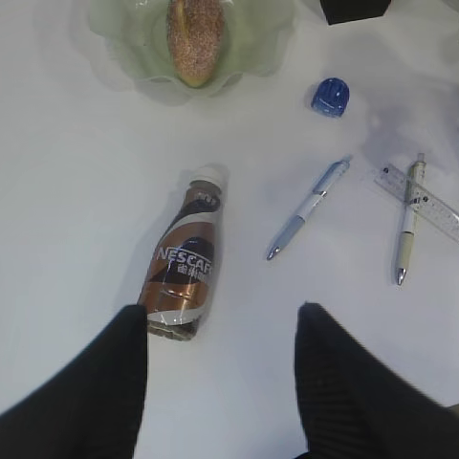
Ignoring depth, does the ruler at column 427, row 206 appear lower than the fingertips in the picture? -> No.
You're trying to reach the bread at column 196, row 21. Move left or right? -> Hmm, left.
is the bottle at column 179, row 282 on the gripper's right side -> no
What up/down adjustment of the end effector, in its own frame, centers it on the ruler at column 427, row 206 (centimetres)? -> The TCP, moving up or down in the gripper's own frame to center on the ruler at column 427, row 206, needs to go 9.6 cm down.
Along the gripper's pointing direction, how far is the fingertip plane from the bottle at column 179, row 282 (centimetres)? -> Estimated 25.1 cm.
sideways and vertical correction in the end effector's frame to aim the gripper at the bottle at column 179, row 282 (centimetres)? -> The gripper should go 3.3 cm to the left and 12.5 cm down.
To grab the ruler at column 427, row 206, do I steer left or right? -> Easy: right.
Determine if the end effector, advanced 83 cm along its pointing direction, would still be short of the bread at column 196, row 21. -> no
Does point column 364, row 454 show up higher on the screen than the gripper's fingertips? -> No.
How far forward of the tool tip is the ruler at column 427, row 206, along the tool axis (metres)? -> About 0.362 m along the axis.
